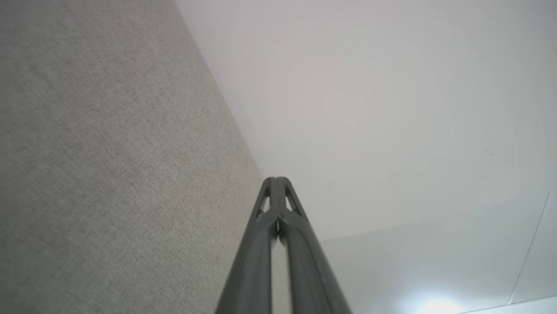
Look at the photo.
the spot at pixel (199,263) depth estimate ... 0.22 m
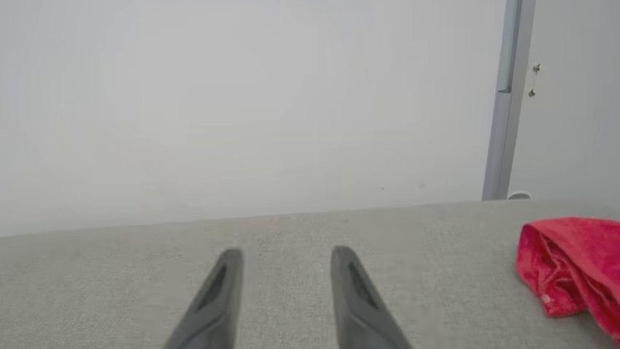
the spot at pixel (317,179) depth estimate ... 0.65 m
